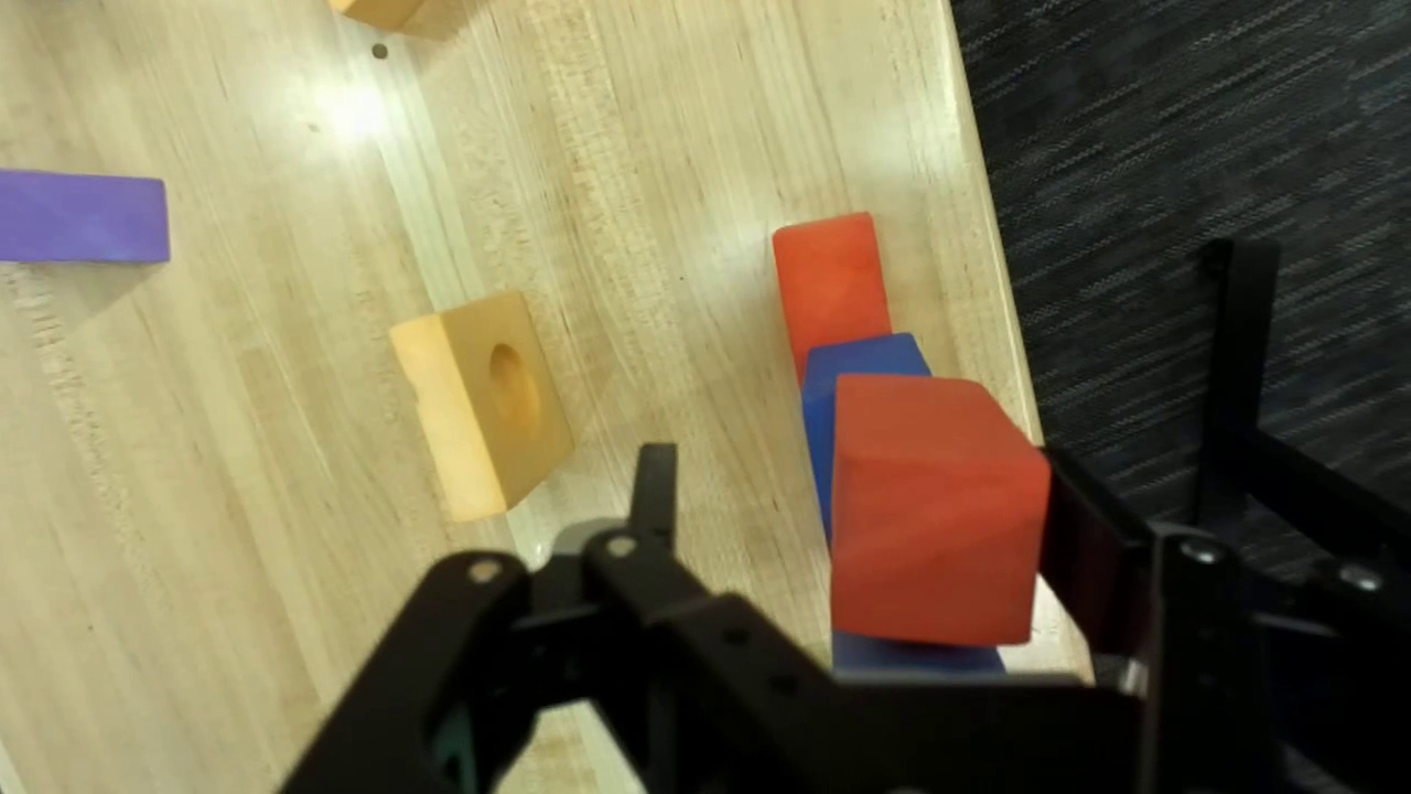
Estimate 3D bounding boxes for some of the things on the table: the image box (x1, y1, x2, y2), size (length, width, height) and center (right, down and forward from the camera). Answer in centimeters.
1. yellow wooden block: [390, 291, 573, 521]; [7.2, 2.5, 7.9]; [-8.0, -0.2, 31.8] cm

